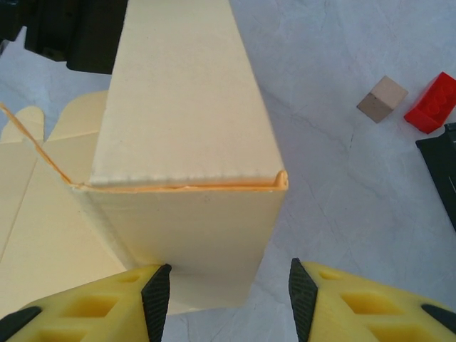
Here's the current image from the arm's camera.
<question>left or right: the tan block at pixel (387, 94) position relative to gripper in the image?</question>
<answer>right</answer>
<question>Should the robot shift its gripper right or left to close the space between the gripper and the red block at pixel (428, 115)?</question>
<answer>right</answer>
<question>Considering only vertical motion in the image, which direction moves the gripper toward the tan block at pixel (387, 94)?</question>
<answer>up</answer>
